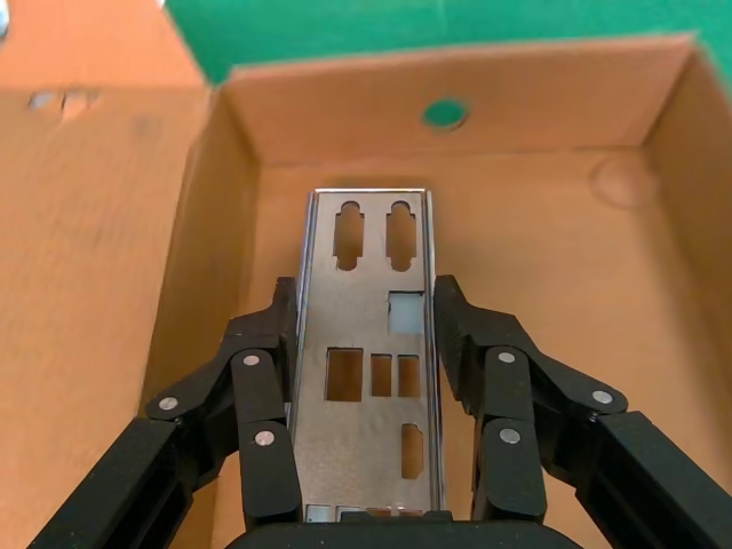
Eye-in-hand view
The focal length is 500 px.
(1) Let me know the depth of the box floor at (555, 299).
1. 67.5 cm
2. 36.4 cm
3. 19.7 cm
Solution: 3.
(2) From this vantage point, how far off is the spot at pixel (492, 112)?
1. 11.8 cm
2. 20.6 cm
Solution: 2.
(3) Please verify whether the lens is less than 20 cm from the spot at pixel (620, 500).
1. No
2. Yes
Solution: 2.
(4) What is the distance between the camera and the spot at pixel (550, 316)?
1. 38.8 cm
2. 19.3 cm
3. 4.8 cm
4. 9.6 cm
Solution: 2.
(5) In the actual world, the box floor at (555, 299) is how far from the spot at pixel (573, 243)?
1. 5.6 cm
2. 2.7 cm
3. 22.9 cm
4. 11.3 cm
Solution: 2.
